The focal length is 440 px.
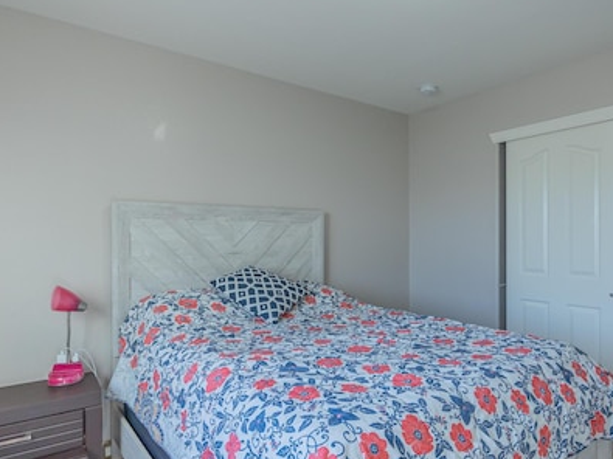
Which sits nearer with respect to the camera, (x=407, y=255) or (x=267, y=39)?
(x=267, y=39)

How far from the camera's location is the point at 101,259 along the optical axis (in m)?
2.63

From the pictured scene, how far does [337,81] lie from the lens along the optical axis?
332 cm

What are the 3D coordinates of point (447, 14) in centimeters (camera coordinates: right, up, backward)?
(76, 113, -233)

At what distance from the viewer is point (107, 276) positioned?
264cm

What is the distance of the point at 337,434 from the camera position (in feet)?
3.34

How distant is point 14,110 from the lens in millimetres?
2465

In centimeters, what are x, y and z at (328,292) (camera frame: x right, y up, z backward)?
(16, -44, -300)

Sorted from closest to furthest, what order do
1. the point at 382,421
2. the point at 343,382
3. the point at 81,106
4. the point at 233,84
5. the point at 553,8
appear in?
the point at 382,421, the point at 343,382, the point at 553,8, the point at 81,106, the point at 233,84

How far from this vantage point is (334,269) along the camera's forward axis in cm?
355

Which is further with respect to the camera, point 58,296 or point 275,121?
point 275,121

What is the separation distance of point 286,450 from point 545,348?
1169mm

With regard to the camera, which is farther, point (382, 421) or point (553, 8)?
point (553, 8)

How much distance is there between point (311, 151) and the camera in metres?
3.50

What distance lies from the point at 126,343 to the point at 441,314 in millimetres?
2481

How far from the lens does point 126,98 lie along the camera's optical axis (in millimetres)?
2775

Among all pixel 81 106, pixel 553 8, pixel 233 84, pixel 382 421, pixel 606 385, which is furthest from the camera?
pixel 233 84

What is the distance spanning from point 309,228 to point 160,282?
1.16 m

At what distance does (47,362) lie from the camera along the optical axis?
96.4 inches

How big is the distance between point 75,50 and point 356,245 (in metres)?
2.30

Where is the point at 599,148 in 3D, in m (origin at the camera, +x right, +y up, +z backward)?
(1.93, 0.53, -2.74)

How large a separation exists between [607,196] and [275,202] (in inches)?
88.9

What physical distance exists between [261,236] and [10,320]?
4.88 feet
